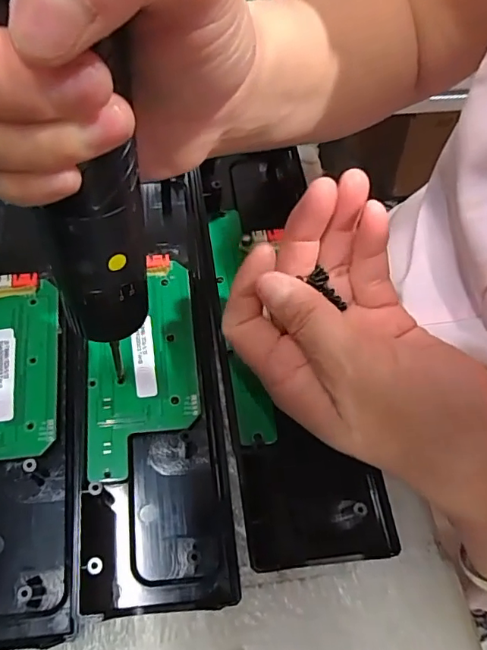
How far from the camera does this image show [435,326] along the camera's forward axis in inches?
9.75

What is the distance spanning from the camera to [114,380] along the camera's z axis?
24.0cm

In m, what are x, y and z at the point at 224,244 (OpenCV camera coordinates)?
(-0.014, -0.045, 0.285)

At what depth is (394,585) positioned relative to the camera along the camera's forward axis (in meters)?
0.224

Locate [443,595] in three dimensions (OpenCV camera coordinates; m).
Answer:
(0.085, 0.119, 0.225)

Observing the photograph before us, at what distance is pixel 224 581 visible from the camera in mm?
213

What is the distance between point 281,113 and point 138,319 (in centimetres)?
10.3

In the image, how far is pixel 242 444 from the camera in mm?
236

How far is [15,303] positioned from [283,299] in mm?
145

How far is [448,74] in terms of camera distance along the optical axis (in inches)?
11.69

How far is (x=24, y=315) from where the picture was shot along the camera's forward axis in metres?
0.246

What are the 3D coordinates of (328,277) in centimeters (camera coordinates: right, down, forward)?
(3.2, -1.9, 21.1)

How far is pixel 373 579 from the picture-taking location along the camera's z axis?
225 mm

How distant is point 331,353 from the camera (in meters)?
0.179
